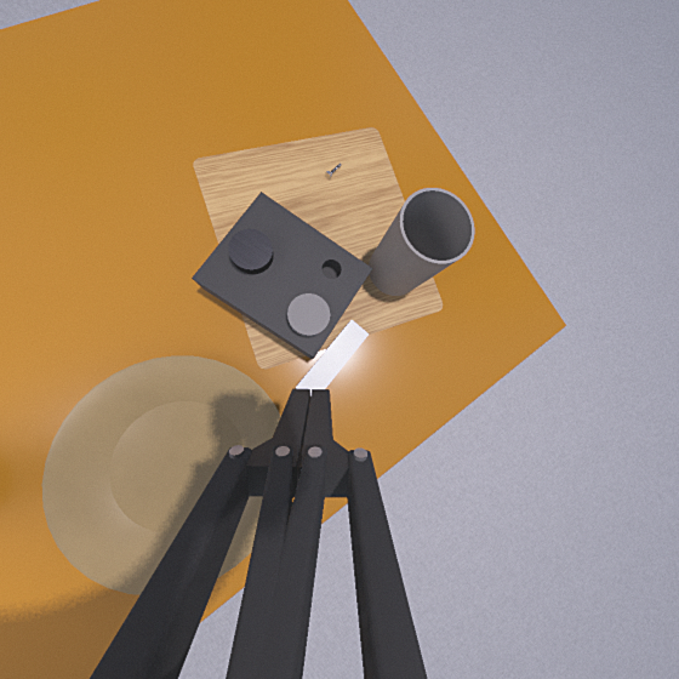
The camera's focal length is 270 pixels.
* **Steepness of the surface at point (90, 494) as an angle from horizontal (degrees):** 17
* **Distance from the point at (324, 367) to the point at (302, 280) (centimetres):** 11
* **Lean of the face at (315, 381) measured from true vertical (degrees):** 90
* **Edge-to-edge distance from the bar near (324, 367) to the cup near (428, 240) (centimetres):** 6
